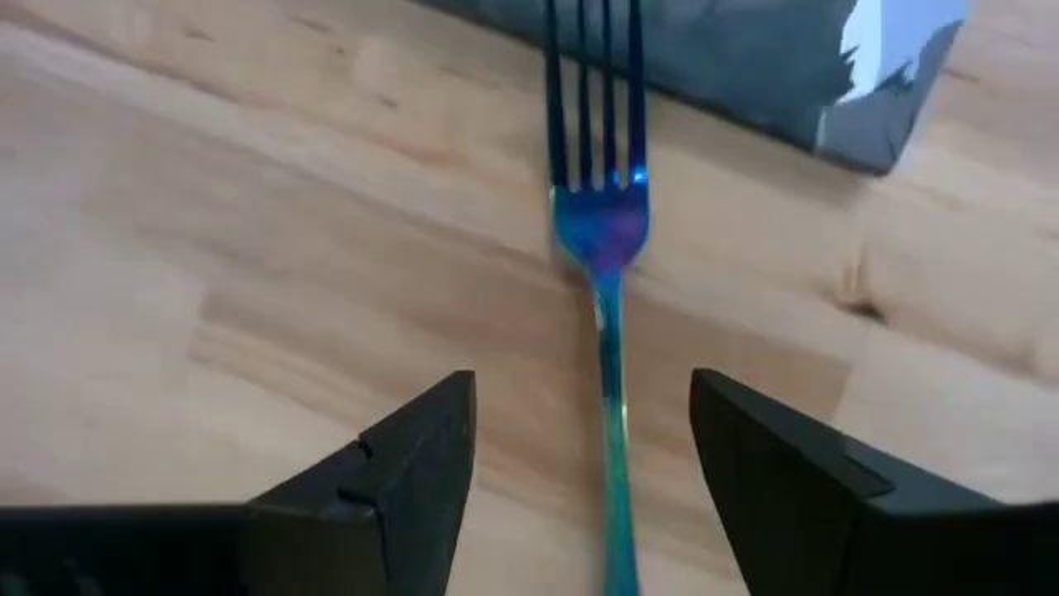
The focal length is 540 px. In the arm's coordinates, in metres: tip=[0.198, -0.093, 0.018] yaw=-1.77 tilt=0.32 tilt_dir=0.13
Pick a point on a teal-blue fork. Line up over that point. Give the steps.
Teal-blue fork: pixel (604, 249)
Where the gripper would land: (595, 361)
Gap right in the image ≈ 0.002 m
Gap up in the image ≈ 0.030 m
Image right, in the arm's axes = (cos(yaw), sin(yaw)) = (cos(-1.77), sin(-1.77)) = (-0.198, -0.980)
Image up, in the arm's axes = (-sin(yaw), cos(yaw)) = (0.980, -0.198)
Move = gap right × image right + gap up × image up = 0.002 × (-0.198, -0.980) + 0.030 × (0.980, -0.198) = (0.029, -0.008) m
Target = tip + move = (0.198, -0.093) + (0.029, -0.008) = (0.227, -0.101) m
Distance to move = √(0.029² + (-0.008)²) = 0.030 m
Lined up before the move (within 0.02 m)? 0.030 ≥ 0.02, so no
